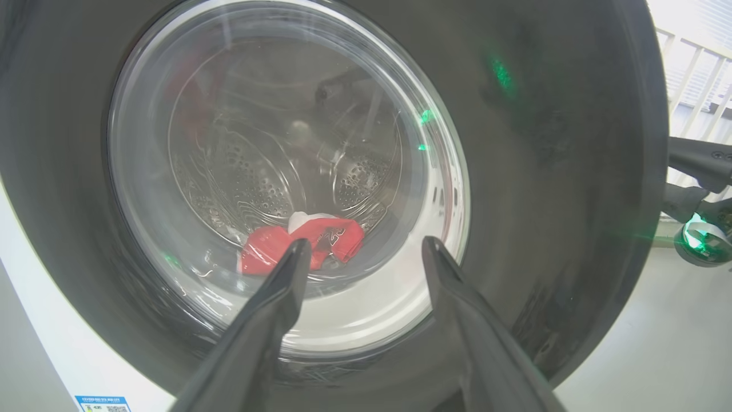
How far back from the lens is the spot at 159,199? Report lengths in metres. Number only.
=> 0.285
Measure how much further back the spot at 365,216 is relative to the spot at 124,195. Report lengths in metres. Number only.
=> 0.136
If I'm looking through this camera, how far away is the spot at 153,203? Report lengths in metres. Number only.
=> 0.278
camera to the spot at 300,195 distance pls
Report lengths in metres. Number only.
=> 0.391
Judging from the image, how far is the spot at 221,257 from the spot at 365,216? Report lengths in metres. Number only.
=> 0.192
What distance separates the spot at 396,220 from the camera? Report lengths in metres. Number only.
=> 0.351
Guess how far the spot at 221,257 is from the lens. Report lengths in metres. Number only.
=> 0.345
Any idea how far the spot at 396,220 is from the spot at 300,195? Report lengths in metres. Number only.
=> 0.140
